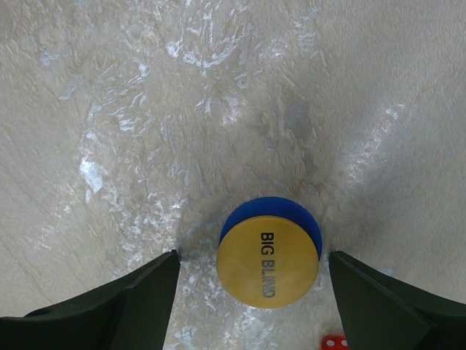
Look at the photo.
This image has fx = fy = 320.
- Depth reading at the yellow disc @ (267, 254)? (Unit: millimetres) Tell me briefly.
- Estimated at 146 mm.
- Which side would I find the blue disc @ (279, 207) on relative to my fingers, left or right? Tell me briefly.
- From what I can see, right.
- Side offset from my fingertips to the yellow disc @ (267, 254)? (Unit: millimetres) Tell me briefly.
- Should be 6 mm right.
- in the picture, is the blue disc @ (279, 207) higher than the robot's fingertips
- Yes.
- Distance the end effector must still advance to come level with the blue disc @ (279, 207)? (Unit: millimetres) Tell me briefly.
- Approx. 14 mm.
